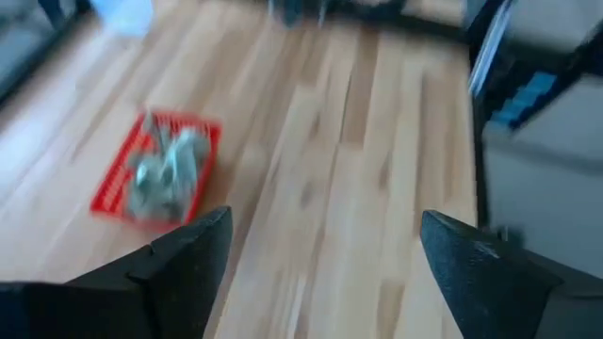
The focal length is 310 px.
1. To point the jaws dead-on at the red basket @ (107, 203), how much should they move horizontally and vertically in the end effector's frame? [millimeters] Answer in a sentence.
The alignment correction needed for the red basket @ (107, 203) in the tool frame is 243 mm left and 102 mm down.
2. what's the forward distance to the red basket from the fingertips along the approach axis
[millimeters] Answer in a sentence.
Measured along the approach axis, the fingertips are short of the red basket by 226 mm.
